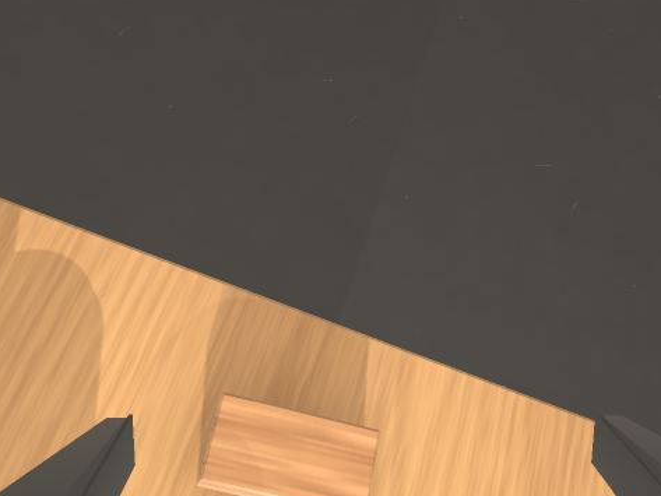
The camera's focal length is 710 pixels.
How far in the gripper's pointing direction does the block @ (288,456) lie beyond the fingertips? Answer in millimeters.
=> around 147 mm
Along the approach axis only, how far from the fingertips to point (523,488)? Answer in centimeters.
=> around 19 cm
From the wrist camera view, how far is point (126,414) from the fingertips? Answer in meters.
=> around 0.22 m
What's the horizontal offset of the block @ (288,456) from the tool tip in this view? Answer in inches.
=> left 1 in
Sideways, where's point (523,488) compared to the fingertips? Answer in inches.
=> right 4 in
